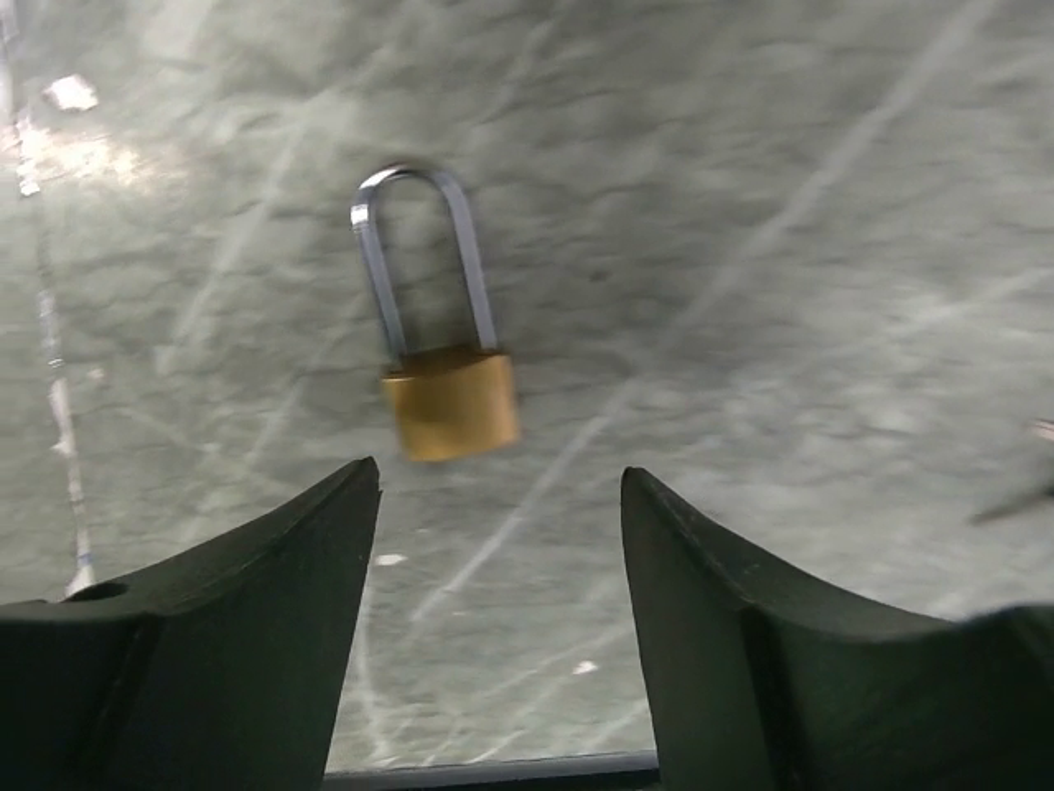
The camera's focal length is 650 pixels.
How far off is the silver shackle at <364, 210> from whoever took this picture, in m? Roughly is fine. Estimated at 0.14 metres.
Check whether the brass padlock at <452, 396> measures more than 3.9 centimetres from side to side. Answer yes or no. no
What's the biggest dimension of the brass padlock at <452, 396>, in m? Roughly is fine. around 0.07 metres
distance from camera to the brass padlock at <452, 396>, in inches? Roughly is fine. 6 inches, roughly.
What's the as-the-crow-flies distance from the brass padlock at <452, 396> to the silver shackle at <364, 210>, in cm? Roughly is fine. Best guess: 5 centimetres.
